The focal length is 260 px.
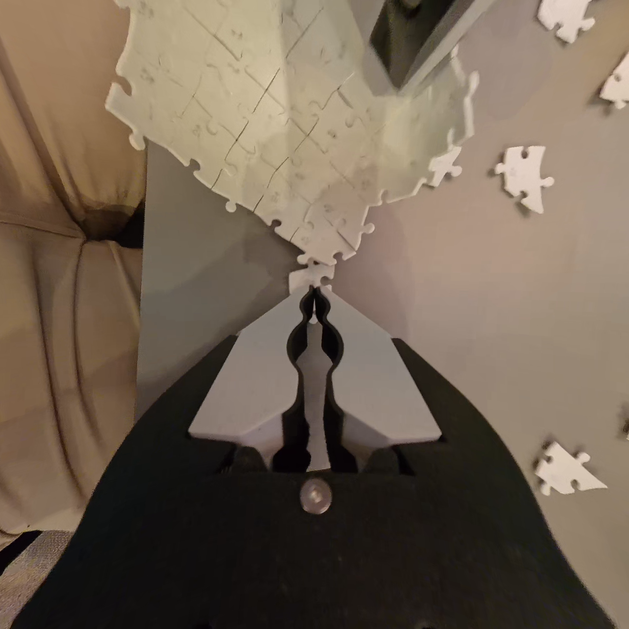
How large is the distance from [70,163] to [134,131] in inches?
6.20

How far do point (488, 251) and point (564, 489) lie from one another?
153 millimetres

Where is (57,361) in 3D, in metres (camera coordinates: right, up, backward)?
(-0.173, -0.032, -0.178)

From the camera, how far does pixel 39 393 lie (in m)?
0.171

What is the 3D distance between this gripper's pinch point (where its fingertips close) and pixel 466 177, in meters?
0.115

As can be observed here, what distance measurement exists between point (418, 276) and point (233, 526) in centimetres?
15.0

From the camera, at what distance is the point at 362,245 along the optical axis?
0.158 metres

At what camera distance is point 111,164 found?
0.221 m

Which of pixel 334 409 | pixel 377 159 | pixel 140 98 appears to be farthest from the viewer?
pixel 377 159

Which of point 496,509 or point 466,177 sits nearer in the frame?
point 496,509

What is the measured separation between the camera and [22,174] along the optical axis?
18.4cm

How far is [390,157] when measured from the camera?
12.8 centimetres

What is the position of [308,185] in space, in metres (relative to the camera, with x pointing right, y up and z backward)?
(-0.004, 0.072, -0.147)

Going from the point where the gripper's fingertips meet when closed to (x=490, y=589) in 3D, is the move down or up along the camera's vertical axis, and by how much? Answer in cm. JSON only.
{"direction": "down", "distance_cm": 5.6}

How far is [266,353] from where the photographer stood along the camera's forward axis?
0.088m

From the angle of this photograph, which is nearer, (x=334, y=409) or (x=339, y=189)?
(x=334, y=409)

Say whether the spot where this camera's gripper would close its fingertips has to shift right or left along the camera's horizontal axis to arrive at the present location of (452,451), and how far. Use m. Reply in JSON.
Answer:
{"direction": "right", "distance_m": 0.031}

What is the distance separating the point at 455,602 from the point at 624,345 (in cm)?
21.8

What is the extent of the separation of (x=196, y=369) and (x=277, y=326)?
1.27 inches

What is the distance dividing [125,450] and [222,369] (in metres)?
0.030

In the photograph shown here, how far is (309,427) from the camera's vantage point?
0.513 ft

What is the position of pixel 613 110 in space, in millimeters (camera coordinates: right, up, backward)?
(187, 128, -165)

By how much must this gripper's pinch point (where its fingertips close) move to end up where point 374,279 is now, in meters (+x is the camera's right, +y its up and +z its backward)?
(0.036, 0.006, -0.006)

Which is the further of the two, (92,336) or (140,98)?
(92,336)

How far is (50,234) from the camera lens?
0.201 m

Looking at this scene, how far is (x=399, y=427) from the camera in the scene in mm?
66

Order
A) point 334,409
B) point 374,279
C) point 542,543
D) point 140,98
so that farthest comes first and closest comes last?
point 374,279, point 140,98, point 334,409, point 542,543
